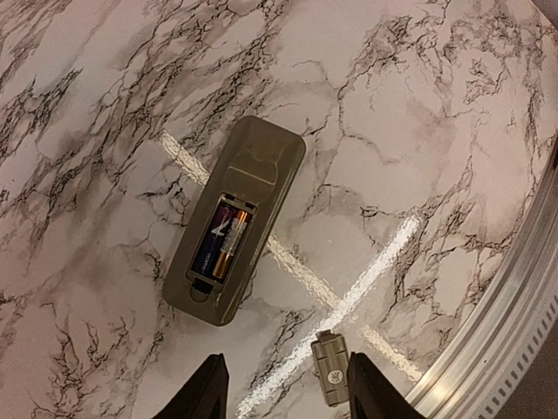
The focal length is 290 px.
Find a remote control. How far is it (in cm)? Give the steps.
Location: (262, 161)
Edges: (191, 315), (274, 124)
Size in pixels = sqrt((274 - 191)**2 + (315 - 124)**2) = 208 px
Physical size ~ 12.9 cm
Distance = focal length * physical size / size in pixels = 290 * 12.9 / 208 = 18.0 cm
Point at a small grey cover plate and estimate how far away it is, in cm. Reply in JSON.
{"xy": [331, 371], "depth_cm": 18.8}
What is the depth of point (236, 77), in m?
0.201
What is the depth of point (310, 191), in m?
0.199
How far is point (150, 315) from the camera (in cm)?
18.1
